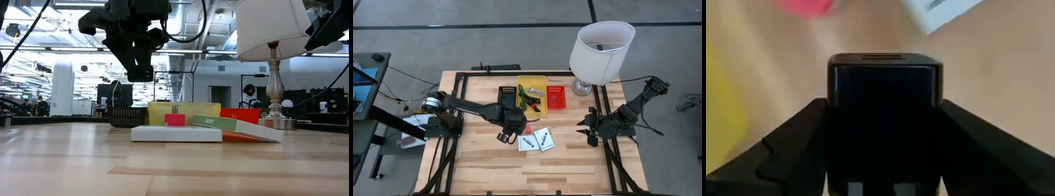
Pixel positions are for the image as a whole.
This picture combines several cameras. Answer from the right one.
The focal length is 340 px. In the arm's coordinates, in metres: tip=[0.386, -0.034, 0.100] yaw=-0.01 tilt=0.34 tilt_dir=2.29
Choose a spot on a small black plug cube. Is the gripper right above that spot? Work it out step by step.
Small black plug cube: at (885, 91)
Going straight down, the gripper lands at: (884, 115)
Offset right in the picture ≈ 0.003 m
Offset up in the picture ≈ 0.011 m
Picture right, in the arm's axes = (cos(yaw), sin(yaw)) = (cos(-0.01), sin(-0.01)) = (1.000, -0.010)
Picture up, in the arm's axes = (-sin(yaw), cos(yaw)) = (0.010, 1.000)
Move = offset right * picture right + offset up * picture up = 0.003 * (1.000, -0.010) + 0.011 * (0.010, 1.000) = (0.003, 0.011) m
New position = tip + move = (0.386, -0.034) + (0.003, 0.011) = (0.389, -0.023) m
Length of the move = sqrt(0.003^2 + 0.011^2) = 0.011 m
Lined up (within 0.02 m)? 0.011 < 0.02, so yes
